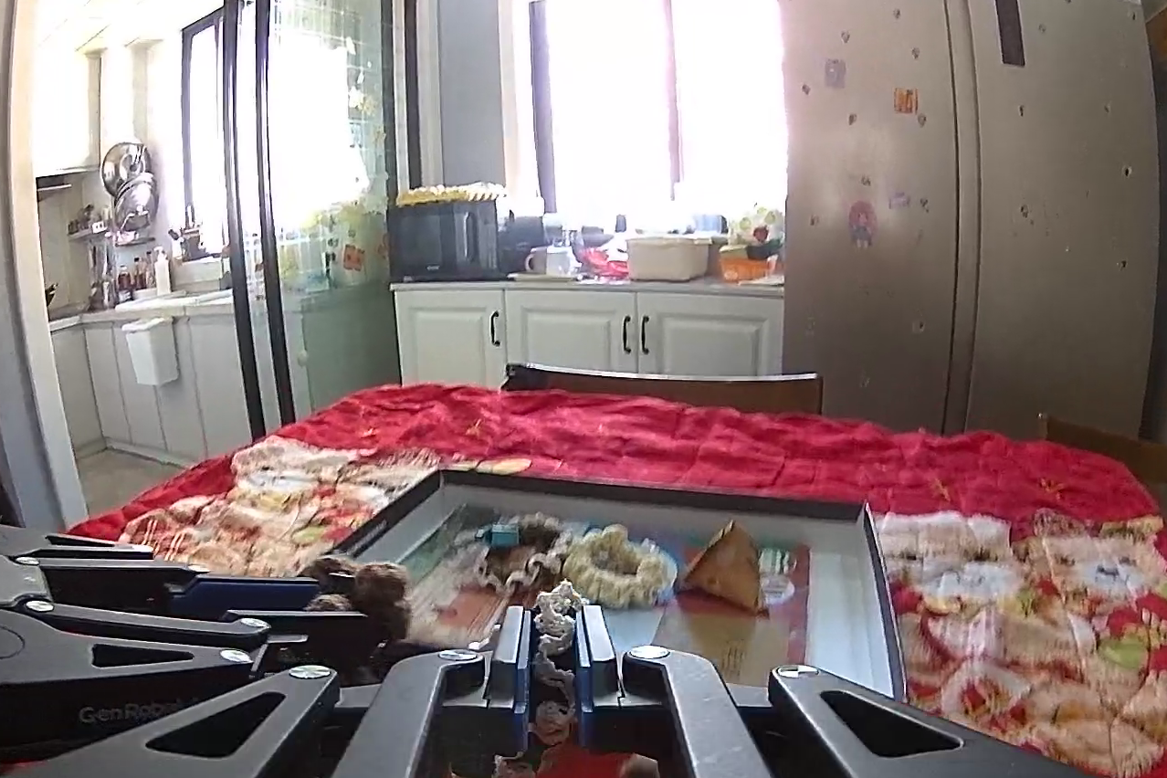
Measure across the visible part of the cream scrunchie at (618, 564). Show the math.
Physical size ≈ 6.9 cm
Edges: (571, 545), (670, 598)
Size in pixels = √((670 − 571)² + (598 − 545)²) = 112 px
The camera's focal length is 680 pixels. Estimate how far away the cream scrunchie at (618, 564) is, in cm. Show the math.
Depth = focal length × physical size / size in pixels = 680 × 6.9 / 112 = 41.9 cm
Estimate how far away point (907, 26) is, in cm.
110.3
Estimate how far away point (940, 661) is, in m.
0.315
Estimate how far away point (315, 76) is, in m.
2.016
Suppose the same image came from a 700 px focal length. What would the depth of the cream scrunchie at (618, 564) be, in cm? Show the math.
Depth = focal length × physical size / size in pixels = 700 × 6.9 / 112 = 43.1 cm
